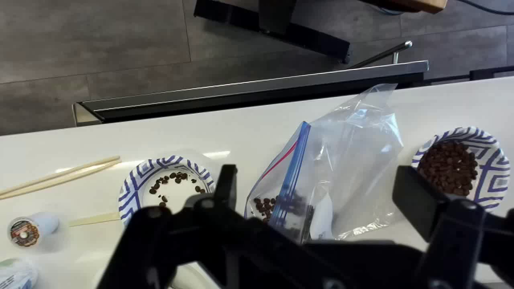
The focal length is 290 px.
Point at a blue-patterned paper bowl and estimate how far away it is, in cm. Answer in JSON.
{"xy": [136, 198], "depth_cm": 44.4}
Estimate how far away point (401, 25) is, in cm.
130.1
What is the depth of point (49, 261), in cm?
47.5
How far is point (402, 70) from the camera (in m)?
0.464
